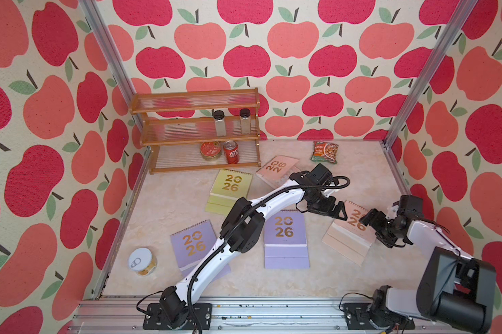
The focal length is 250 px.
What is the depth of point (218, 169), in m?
1.097
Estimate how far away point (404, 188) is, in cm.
109.9
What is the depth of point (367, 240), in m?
0.883
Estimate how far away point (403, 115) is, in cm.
111.9
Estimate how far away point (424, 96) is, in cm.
100.5
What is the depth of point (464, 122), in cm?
80.7
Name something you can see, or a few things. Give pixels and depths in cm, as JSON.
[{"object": "wooden spice rack shelf", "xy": [212, 130], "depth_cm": 100.8}, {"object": "red soda can", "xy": [231, 146], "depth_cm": 104.7}, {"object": "green orange snack packet", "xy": [321, 151], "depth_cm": 115.9}, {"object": "flat red tin can", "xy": [210, 150], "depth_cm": 112.8}]
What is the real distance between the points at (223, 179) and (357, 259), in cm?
59.7
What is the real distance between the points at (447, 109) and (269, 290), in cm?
87.9
